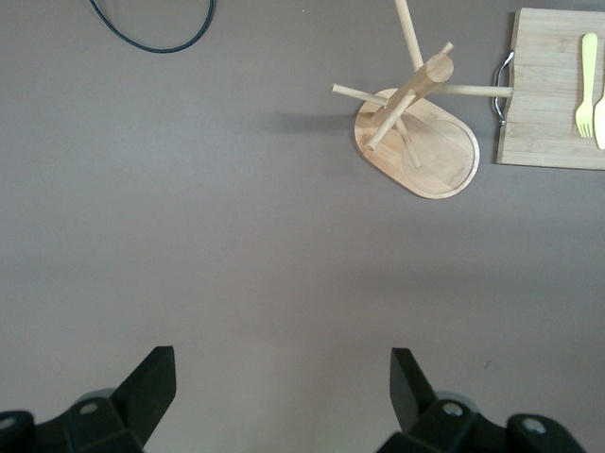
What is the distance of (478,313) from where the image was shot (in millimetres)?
647

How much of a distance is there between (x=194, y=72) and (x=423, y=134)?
1.280ft

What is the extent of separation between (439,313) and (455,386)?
14.4 centimetres

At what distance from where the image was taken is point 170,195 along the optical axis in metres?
0.624

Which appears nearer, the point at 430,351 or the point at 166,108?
the point at 166,108

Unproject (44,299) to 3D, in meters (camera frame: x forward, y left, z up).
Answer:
(0.650, 0.466, -0.124)

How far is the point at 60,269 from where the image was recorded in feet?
2.107

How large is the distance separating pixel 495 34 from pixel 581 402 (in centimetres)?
66.8

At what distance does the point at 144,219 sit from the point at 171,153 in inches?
4.87

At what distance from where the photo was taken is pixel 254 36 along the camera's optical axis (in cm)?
58.9

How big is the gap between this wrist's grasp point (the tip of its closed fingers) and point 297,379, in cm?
54.5

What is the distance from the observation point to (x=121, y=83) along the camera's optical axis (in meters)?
0.601

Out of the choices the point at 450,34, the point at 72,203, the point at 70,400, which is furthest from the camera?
the point at 70,400

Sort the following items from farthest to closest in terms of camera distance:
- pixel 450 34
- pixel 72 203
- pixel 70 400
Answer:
pixel 70 400 → pixel 72 203 → pixel 450 34

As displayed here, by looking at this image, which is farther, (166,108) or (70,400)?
(70,400)

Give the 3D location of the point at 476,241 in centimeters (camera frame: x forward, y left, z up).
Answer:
(63.0, -29.6, -1.8)

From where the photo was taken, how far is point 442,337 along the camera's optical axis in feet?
2.144

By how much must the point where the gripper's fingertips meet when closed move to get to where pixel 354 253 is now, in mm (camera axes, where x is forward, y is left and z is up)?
(471, -96, 23)

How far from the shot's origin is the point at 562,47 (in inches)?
22.48

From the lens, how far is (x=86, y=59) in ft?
1.955

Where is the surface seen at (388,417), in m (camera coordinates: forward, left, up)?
(0.675, -0.153, -0.347)

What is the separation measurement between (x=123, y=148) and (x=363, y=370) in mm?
571

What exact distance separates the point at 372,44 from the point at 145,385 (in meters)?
0.608

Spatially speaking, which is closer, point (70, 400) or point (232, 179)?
point (232, 179)

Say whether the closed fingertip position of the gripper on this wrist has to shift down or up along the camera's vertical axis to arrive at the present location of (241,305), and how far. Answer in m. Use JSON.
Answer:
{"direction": "down", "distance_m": 0.070}

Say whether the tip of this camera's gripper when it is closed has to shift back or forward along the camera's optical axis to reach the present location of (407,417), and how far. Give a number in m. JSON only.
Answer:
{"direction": "back", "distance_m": 0.039}

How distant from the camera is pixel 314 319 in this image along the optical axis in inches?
25.64
